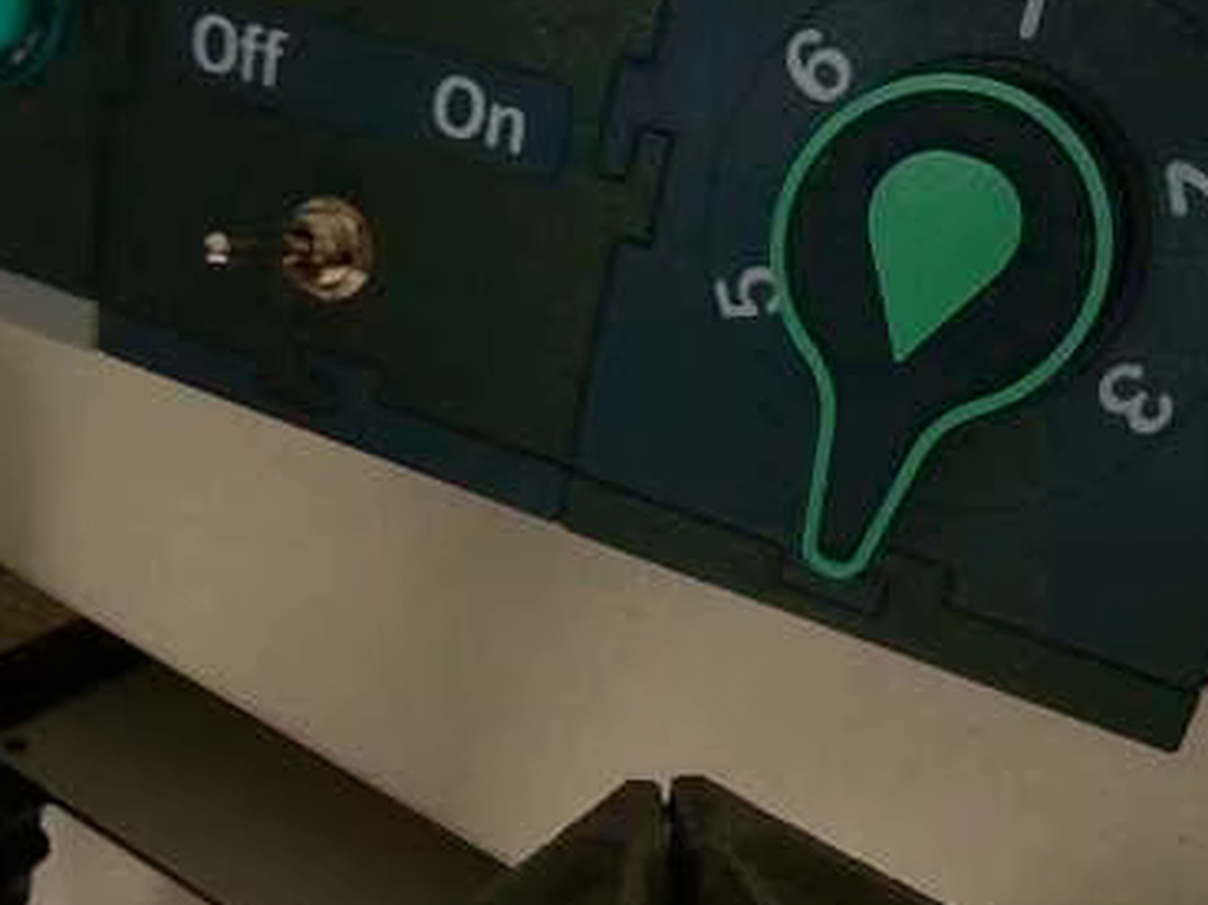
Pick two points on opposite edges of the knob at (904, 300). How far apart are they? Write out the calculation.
Actual span ≈ 3.9 cm
Opposite edges: (785, 181), (1011, 406)
Span in pixels = √((1011 - 785)² + (406 - 181)²) = 319 px
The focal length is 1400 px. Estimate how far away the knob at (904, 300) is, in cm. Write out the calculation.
Distance = focal length × actual span / span in pixels = 1400 × 3.9 / 319 = 17.1 cm
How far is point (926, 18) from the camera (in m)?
0.180
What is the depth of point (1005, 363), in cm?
17.0
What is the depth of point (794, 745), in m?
0.317
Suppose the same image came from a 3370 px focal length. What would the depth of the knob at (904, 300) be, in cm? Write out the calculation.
Distance = focal length × actual span / span in pixels = 3370 × 3.9 / 319 = 41.2 cm
